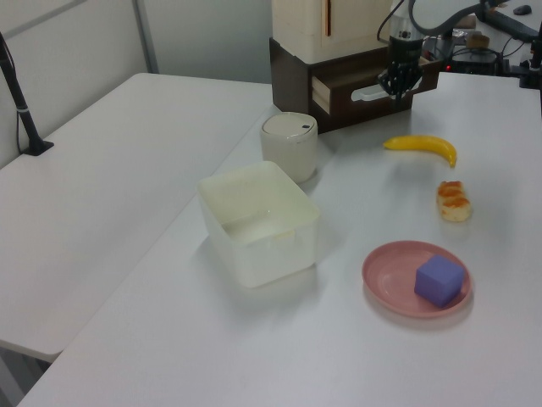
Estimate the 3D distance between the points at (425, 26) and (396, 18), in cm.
13.7
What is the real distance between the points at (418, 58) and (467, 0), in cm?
24.1
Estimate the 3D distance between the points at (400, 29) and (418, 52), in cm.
7.7
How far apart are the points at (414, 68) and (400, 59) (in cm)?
6.8
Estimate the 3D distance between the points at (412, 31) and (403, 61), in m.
0.07
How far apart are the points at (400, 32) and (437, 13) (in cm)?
16.2
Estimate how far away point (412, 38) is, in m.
1.12
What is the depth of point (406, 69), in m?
1.21
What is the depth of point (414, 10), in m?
0.99
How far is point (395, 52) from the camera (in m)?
1.16
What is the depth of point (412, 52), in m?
1.15
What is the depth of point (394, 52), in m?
1.17
